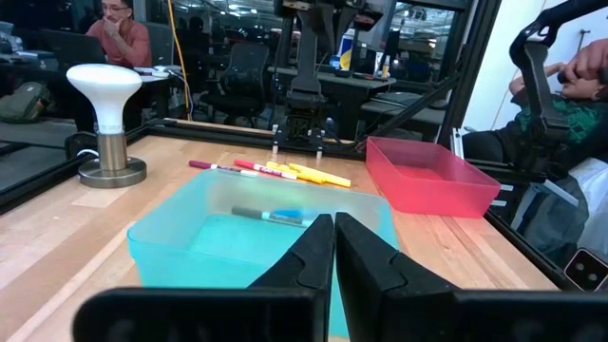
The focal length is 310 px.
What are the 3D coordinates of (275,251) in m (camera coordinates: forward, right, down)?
(0.391, -0.039, 0.098)

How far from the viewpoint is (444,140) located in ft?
2.496

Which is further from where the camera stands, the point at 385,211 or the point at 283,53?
the point at 283,53

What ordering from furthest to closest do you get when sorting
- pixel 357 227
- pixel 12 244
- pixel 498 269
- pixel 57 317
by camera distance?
pixel 498 269 → pixel 12 244 → pixel 57 317 → pixel 357 227

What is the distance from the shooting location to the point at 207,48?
3334 mm

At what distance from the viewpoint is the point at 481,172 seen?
577mm

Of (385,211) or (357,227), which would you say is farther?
(385,211)

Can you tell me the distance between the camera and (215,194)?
0.437 metres

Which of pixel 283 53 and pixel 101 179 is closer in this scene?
pixel 101 179

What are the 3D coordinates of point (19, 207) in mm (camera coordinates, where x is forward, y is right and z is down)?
(398, -375, 44)

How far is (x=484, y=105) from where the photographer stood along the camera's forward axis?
295.3 centimetres

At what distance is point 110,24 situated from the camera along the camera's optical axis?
7.416 feet

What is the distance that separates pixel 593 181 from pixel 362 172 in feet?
3.653

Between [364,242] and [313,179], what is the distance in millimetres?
534

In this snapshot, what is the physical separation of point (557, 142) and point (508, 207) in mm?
196

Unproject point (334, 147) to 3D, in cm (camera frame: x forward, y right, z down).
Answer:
(77.6, 7.0, -6.7)

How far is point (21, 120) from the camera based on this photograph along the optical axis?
315.7 centimetres

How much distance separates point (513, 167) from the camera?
0.821 metres

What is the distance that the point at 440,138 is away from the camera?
76.6cm

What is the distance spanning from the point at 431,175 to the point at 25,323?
72.8 cm

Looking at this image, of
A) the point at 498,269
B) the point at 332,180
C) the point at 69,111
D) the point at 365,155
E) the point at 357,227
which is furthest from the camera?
the point at 69,111

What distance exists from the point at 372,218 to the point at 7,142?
3.614 metres

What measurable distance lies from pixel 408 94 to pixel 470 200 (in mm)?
1110
